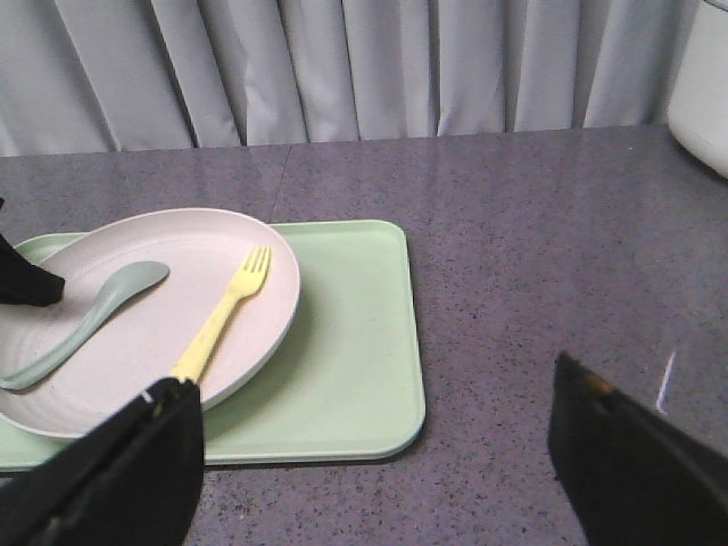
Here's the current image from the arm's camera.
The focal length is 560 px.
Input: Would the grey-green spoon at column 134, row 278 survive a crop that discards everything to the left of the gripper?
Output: no
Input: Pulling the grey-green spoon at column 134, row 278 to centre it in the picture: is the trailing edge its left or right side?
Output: left
